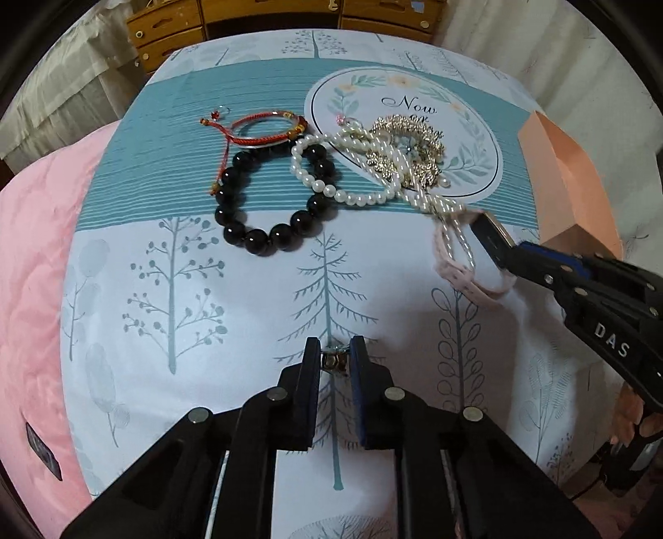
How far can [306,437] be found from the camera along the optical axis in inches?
2.47

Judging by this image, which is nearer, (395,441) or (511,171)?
(395,441)

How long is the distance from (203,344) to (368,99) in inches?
9.92

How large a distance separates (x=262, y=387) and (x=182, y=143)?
0.682 feet

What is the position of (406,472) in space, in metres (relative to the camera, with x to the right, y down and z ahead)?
(0.017, 0.044, 0.044)

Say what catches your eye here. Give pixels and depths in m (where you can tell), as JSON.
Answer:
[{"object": "black bead bracelet", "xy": [265, 243]}, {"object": "small cloth-covered table", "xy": [186, 393], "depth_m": 0.128}, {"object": "small gold trinket", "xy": [333, 362], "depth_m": 0.130}, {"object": "pink quilt", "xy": [32, 248]}, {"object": "red cord bracelet", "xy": [265, 118]}]

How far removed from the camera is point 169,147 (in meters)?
0.173

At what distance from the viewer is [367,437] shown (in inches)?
2.47

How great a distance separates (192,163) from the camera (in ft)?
0.556

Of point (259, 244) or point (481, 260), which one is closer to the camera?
point (259, 244)

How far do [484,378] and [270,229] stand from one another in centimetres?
17.7

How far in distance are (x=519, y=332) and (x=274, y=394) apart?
0.597ft

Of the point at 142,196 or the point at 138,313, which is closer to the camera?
the point at 138,313

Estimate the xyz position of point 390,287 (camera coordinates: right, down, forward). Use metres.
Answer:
(0.037, 0.004, 0.155)

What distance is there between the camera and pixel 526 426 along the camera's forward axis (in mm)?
135

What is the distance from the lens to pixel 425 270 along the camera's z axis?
0.524 ft

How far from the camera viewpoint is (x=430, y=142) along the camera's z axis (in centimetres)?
17.6

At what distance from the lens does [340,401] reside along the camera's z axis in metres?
0.136
